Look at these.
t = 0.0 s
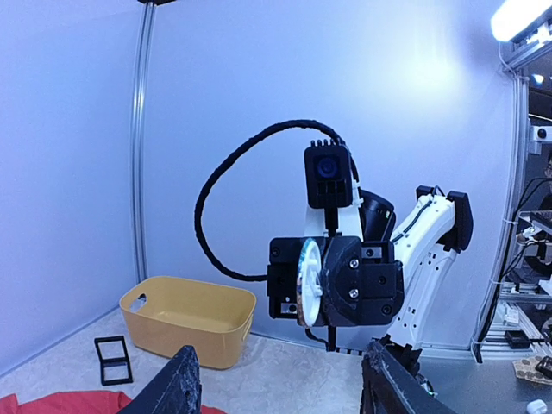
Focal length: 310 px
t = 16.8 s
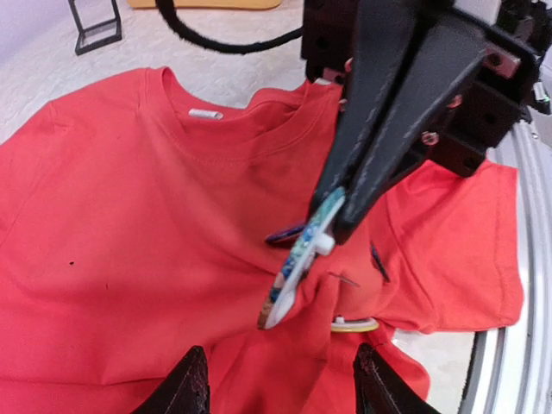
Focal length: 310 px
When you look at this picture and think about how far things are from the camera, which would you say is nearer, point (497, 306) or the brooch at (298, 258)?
brooch at (298, 258)
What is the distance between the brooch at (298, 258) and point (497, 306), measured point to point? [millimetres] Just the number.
173
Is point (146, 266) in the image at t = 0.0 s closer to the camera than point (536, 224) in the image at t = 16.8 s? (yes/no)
No
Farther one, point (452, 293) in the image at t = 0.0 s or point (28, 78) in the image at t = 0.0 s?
point (452, 293) in the image at t = 0.0 s
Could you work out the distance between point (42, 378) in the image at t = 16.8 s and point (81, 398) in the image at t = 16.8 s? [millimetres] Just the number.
30
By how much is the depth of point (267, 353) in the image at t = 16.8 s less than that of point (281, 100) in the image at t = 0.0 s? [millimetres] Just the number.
564
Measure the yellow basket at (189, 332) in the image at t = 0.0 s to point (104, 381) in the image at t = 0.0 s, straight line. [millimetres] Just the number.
225
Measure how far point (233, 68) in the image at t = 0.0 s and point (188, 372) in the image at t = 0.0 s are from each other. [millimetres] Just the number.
773
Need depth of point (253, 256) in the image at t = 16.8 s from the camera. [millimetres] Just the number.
173
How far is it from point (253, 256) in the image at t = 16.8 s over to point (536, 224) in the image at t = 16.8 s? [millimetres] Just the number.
243
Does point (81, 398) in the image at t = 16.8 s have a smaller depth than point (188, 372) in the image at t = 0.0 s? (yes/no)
No
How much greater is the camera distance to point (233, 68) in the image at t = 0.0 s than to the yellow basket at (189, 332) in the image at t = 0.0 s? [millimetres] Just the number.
157
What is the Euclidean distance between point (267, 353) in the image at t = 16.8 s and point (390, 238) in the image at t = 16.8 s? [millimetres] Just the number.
102
